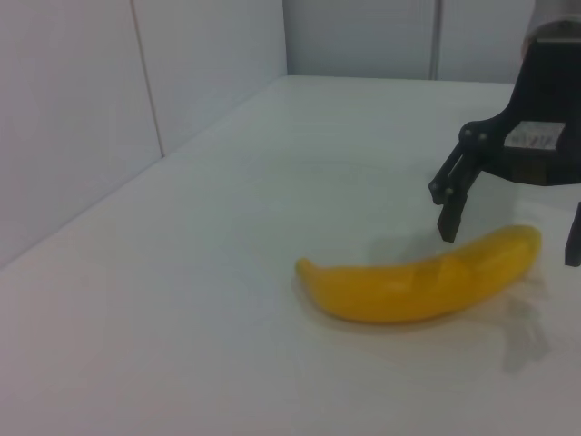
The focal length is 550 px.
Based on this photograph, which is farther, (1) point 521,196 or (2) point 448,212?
(1) point 521,196

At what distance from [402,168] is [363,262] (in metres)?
0.174

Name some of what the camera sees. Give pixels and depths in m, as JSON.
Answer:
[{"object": "banana", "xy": [408, 291], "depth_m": 0.357}]

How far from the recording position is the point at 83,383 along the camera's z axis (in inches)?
13.65

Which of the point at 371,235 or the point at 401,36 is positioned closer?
the point at 371,235

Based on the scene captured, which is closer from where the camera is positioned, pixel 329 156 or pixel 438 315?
pixel 438 315

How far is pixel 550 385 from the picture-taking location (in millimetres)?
314

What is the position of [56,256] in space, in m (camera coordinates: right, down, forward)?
(-0.195, 0.031, 0.477)

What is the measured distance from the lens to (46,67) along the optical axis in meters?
0.460

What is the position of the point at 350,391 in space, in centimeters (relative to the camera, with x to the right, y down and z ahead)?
(3.9, 9.9, 32.2)

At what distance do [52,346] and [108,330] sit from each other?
0.122ft

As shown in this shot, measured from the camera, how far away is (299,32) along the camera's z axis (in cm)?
88.4

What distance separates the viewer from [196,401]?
326 millimetres

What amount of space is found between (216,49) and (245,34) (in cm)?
8.2

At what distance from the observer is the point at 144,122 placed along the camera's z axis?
1.938ft

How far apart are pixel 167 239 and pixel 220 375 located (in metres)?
0.177

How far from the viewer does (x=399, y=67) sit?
84.6 centimetres

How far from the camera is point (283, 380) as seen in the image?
0.334m
